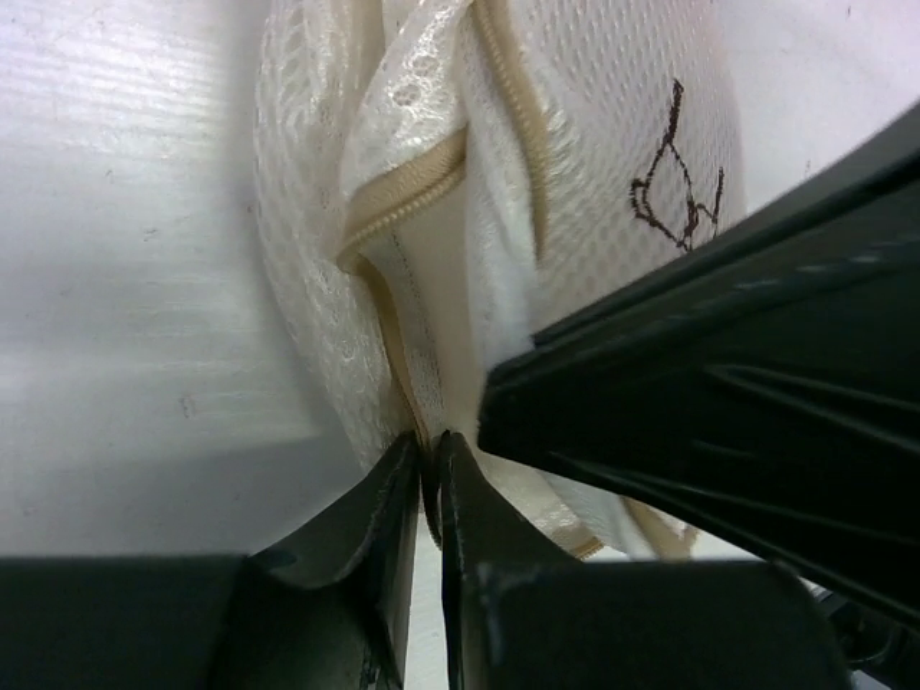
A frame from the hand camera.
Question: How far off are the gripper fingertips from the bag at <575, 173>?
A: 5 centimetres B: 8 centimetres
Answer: B

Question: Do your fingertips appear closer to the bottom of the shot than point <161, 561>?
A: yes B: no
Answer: B

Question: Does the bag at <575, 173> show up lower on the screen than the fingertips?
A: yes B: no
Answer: B

